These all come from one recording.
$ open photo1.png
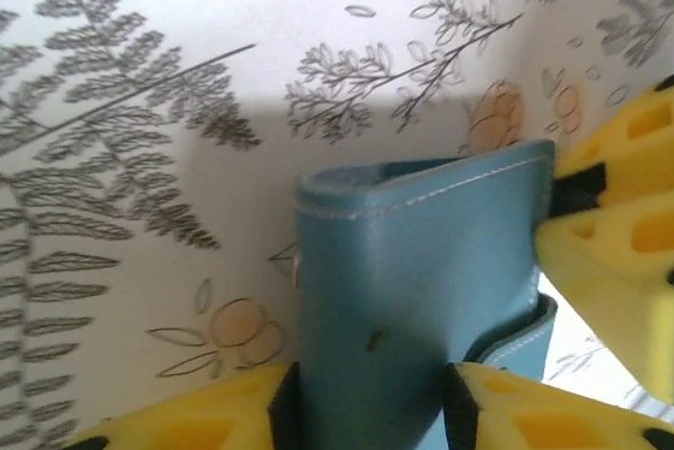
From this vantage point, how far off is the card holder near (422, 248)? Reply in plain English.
0.077 m.

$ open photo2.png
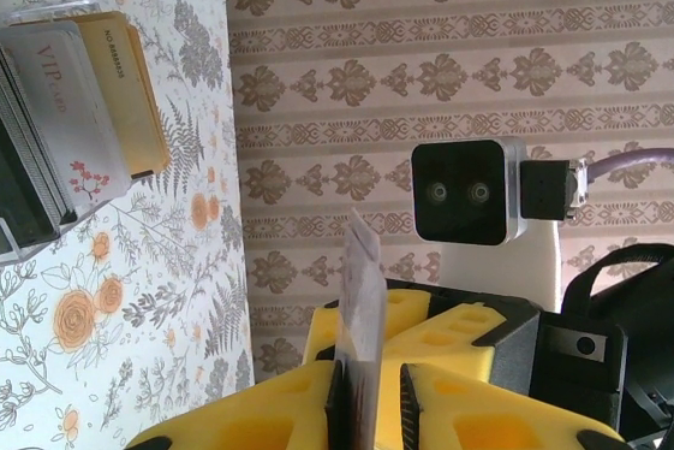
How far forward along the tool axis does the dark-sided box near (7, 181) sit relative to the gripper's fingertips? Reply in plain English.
Still 0.119 m.

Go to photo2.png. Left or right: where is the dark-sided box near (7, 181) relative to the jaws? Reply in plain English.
Confirmed: left.

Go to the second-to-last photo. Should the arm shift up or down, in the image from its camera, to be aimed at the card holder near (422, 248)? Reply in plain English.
Up, toward the card holder near (422, 248).

